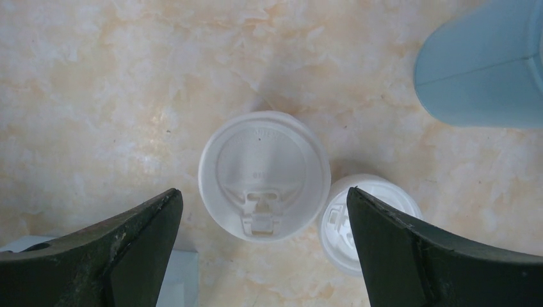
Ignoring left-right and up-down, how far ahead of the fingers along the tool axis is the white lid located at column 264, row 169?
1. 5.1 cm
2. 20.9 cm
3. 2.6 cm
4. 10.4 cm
3
